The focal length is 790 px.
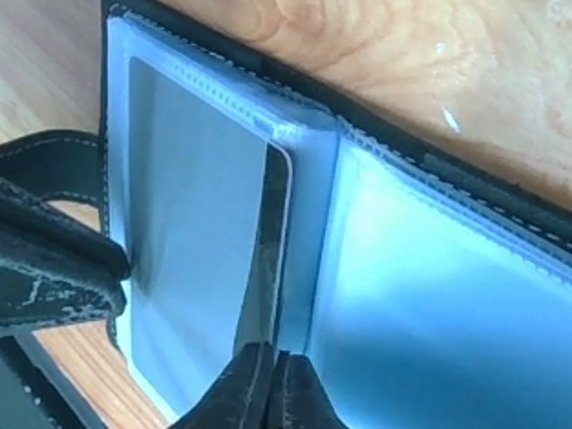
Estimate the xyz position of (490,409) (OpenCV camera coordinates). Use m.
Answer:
(0.031, 0.030, 0.118)

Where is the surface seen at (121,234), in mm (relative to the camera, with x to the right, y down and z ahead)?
(-41, 5, 197)

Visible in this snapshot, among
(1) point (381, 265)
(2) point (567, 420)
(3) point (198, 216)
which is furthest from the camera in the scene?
(3) point (198, 216)

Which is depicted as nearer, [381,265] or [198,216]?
[381,265]

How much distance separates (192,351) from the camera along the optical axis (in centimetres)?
17.8

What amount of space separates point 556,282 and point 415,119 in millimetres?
37

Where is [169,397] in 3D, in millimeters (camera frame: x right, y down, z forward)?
(-29, 46, 193)

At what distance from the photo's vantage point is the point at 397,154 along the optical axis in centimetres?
12.6

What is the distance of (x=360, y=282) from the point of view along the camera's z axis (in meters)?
0.14

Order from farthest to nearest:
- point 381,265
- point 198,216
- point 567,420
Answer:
1. point 198,216
2. point 381,265
3. point 567,420

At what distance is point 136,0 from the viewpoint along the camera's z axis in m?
0.18

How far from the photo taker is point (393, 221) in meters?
0.13

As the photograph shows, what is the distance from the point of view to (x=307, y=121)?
0.13 meters

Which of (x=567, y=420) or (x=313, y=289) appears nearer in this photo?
(x=567, y=420)

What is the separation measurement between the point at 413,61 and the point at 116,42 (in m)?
0.08

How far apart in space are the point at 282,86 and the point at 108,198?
0.07 m

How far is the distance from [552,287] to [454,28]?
0.04 metres

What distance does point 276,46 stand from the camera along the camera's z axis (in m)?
0.15

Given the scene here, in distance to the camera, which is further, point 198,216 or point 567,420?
point 198,216

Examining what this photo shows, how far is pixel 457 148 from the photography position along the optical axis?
123 mm

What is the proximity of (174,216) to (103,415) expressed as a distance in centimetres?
11.9

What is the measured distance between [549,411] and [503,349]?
0.43 inches

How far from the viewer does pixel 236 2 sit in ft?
0.51
